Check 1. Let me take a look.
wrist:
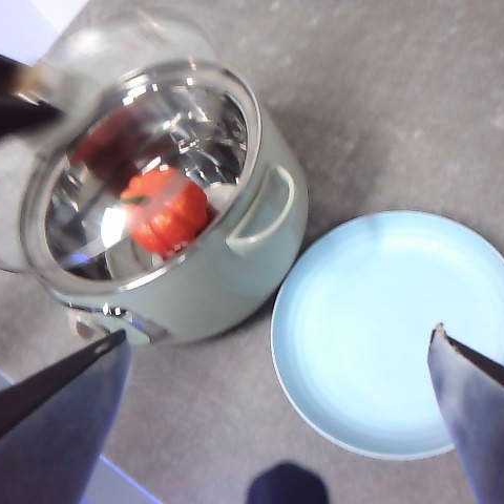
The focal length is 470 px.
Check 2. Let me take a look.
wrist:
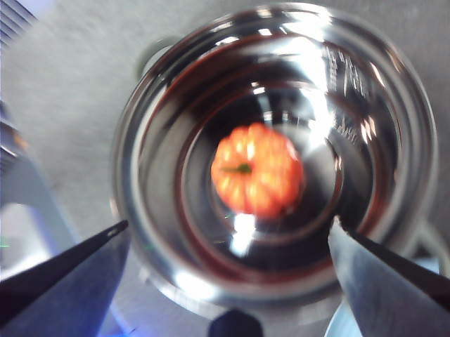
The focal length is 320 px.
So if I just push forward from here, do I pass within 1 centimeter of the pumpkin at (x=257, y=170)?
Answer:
no
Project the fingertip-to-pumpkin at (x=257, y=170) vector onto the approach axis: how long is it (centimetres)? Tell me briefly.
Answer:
The pumpkin at (x=257, y=170): 11.6 centimeters.
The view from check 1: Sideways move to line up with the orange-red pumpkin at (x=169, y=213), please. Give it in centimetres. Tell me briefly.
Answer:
9.3 centimeters to the left or so.
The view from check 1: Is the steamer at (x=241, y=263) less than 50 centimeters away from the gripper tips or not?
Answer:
yes
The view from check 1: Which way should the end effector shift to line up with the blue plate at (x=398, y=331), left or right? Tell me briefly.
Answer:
For the blue plate at (x=398, y=331), it's right.
